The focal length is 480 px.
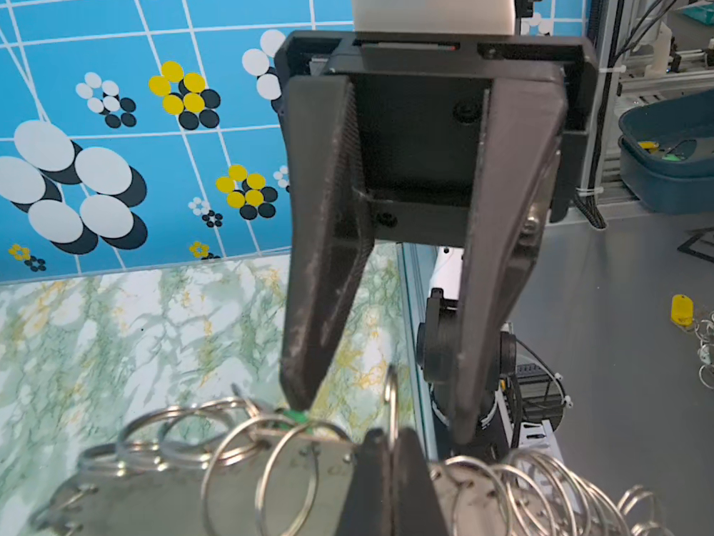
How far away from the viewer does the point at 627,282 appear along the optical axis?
0.62 m

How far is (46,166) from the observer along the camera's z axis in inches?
28.26

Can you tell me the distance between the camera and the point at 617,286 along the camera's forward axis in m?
0.62

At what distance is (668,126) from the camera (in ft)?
2.40

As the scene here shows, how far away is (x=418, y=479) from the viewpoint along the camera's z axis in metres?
0.08

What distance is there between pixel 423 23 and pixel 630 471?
1.560 ft

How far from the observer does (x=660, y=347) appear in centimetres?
55.2

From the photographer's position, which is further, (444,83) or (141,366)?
(141,366)

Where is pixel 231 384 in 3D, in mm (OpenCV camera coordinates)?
(-143, 120, 602)

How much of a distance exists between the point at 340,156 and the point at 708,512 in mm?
495

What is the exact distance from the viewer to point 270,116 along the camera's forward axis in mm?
671

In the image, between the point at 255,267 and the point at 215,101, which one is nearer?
the point at 215,101

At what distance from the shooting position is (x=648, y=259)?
25.21 inches

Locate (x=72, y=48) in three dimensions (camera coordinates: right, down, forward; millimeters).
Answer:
(-367, -267, 604)

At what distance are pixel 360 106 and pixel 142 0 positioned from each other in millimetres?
567

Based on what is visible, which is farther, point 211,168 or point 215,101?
point 211,168

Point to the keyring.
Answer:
[148, 527]

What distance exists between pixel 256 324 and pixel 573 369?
39.0cm
